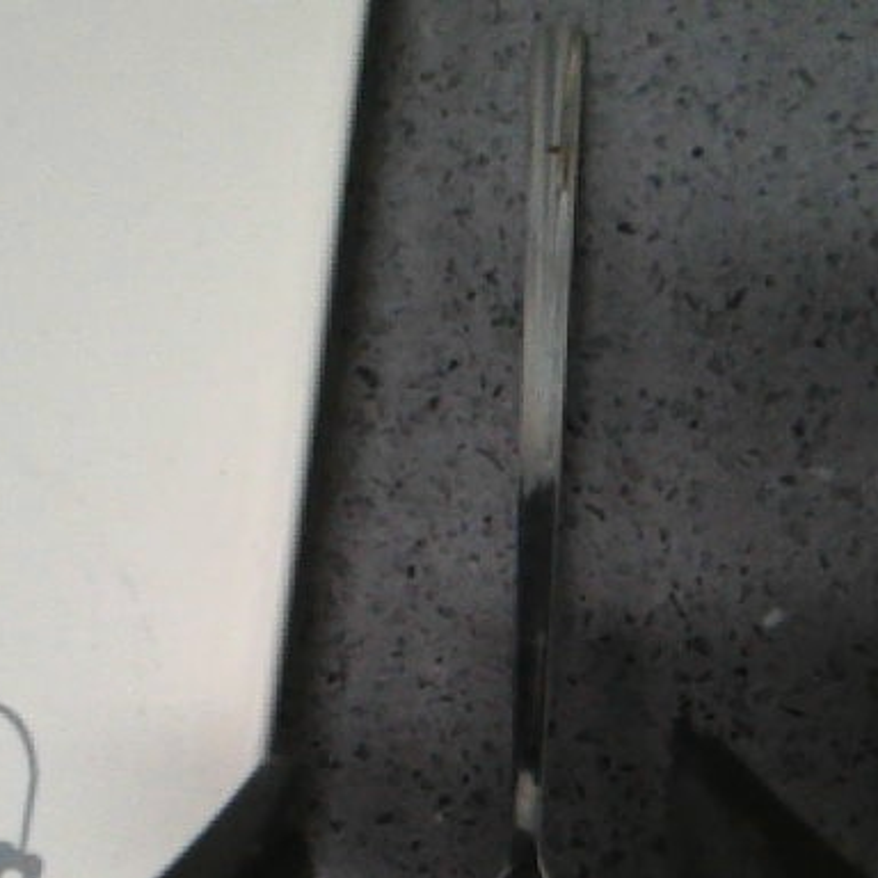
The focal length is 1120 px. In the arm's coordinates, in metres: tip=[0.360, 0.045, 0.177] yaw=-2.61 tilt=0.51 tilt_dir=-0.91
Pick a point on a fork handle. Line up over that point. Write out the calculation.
Fork handle: pixel (559, 46)
Spot straight below the gripper: (523, 784)
Offset right in the image ≈ 0.009 m
Offset up in the image ≈ 0.121 m
Image right, in the arm's axes = (cos(yaw), sin(yaw)) = (cos(-2.61), sin(-2.61)) = (-0.862, -0.507)
Image up, in the arm's axes = (-sin(yaw), cos(yaw)) = (0.507, -0.862)
Move = offset right × image right + offset up × image up = 0.009 × (-0.862, -0.507) + 0.121 × (0.507, -0.862) = (0.054, -0.109) m
New position = tip + move = (0.360, 0.045) + (0.054, -0.109) = (0.414, -0.064) m
Length of the move = √(0.054² + (-0.109)²) = 0.122 m
Lined up before the move (within 0.02 m)? 0.122 ≥ 0.02, so no
